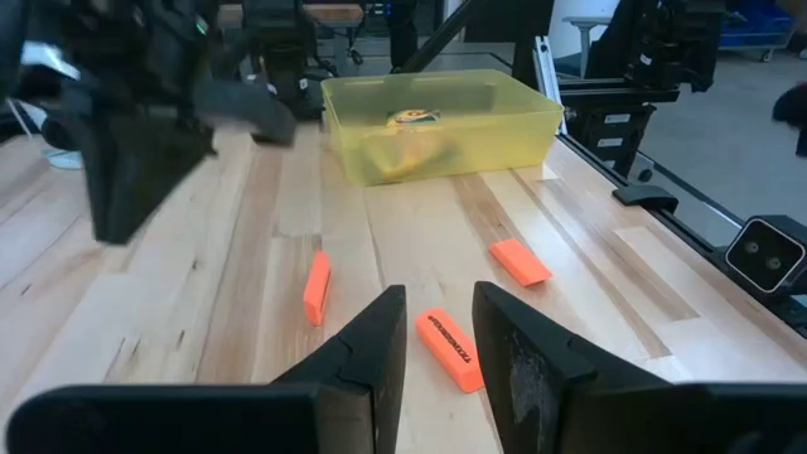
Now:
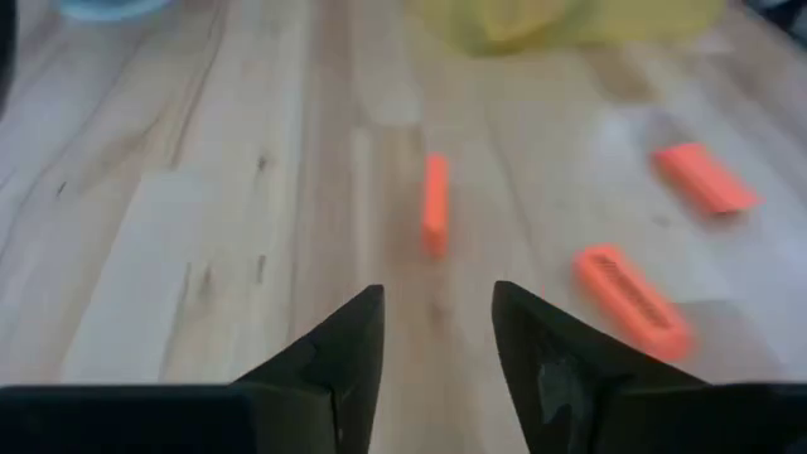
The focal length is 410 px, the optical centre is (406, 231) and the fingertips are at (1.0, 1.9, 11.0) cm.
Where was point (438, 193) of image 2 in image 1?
[319, 280]
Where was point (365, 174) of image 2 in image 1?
[273, 270]
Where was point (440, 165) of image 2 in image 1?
[324, 260]
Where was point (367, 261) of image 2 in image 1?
[265, 331]
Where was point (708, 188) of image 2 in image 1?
[516, 269]
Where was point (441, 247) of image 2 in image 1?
[318, 318]
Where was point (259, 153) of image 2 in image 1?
[193, 258]
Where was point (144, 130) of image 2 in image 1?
[103, 244]
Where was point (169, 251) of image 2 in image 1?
[109, 330]
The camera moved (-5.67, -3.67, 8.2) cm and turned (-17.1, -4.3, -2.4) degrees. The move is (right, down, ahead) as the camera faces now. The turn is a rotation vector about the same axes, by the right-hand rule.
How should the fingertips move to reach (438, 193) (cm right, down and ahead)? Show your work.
Match in image 1: (319, 280)
Lens distortion: small
Corrected for the turn = (319, 280) rotated by (17.1, 4.3, 2.4) degrees = (351, 154)
Disparity in x = 351 − 438 = -87 px
Pixels from centre = 351 − 406 = -55 px
Depth = (focal length × move right − pixels from centre × move ahead) ÷ disparity = (410 × (-5.67) − (-55) × 8.2) ÷ (-87) = (-2324.7 − (-451)) ÷ (-87) = -1873.7 ÷ (-87) = 21.5 cm
Right of the camera = (x − centre x) × depth ÷ focal length = (438 − 406) × 21.5 ÷ 410 = 1.7 cm
Down from the camera = (y − centre y) × depth ÷ focal length = (193 − 231) × 21.5 ÷ 410 = -2.0 cm
From the fingertips = (right, down, depth) − fingertips = (1.7, -2.0, 21.5) − (1.0, 1.9, 11.0) = (0.7, -3.9, 10.5) cm
Would closing now pinch that exact spot? no
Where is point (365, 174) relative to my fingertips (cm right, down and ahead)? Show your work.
Match in image 1: (273, 270)
Lens distortion: small
Corrected for the turn = (273, 270) rotated by (17.1, 4.3, 2.4) degrees = (305, 142)
Disparity in x = 305 − 365 = -60 px
Pixels from centre = 305 − 406 = -101 px
Depth = (focal length × move right − pixels from centre × move ahead) ÷ disparity = (410 × (-5.67) − (-101) × 8.2) ÷ (-60) = (-2324.7 − (-828.2)) ÷ (-60) = -1496.5 ÷ (-60) = 24.9 cm
Right of the camera = (x − centre x) × depth ÷ focal length = (365 − 406) × 24.9 ÷ 410 = -2.5 cm
Down from the camera = (y − centre y) × depth ÷ focal length = (174 − 231) × 24.9 ÷ 410 = -3.5 cm
From the fingertips = (right, down, depth) − fingertips = (-2.5, -3.5, 24.9) − (1.0, 1.9, 11.0) = (-3.5, -5.4, 13.9) cm
Would closing now pinch that exact spot? no
